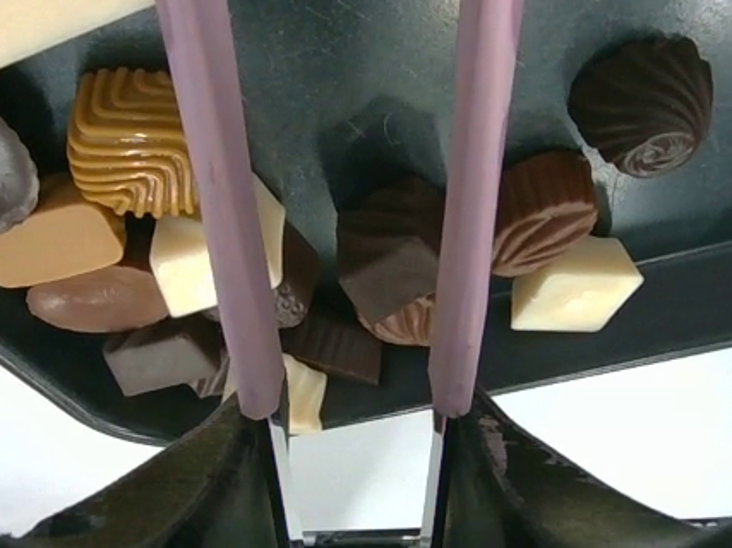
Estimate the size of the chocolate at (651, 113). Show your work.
Real size ≈ 2.7 cm
Edges: (620, 52), (678, 166)
Size in pixels = sqrt((678 - 620)^2 + (166 - 52)^2) = 128 px
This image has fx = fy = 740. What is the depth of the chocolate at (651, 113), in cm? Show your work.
Depth = focal length * real size / size in pixels = 740 * 2.7 / 128 = 15.6 cm
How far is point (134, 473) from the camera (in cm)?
8.9
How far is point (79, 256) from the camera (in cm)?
15.8
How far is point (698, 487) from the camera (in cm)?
38.5
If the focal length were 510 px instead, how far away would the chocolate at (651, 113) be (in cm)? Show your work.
Depth = focal length * real size / size in pixels = 510 * 2.7 / 128 = 10.8 cm
